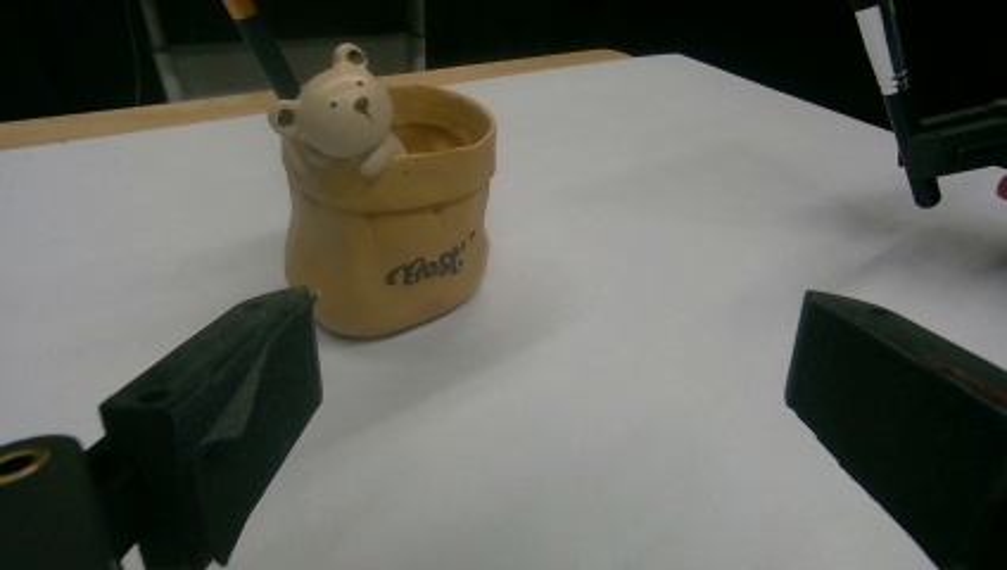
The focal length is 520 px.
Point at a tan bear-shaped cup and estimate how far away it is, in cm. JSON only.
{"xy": [390, 148], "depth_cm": 16.2}
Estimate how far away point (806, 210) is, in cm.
33.7
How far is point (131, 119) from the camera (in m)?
0.380
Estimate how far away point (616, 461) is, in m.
0.175
